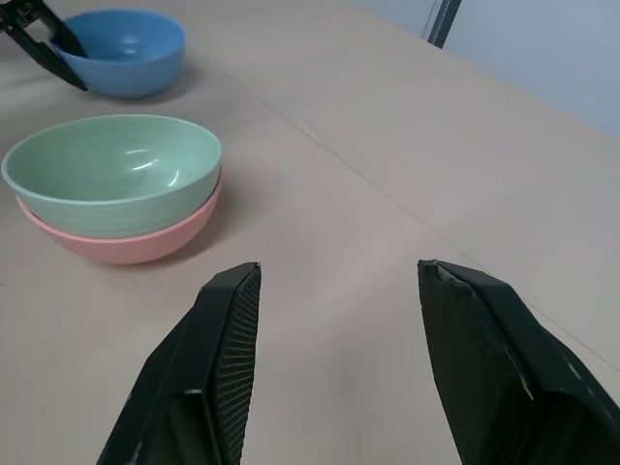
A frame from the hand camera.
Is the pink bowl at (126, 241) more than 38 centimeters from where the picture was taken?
No
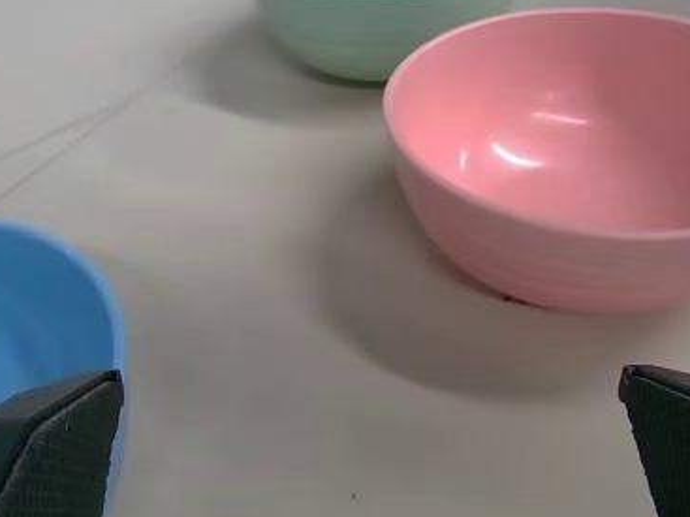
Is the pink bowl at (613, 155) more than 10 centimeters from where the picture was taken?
Yes
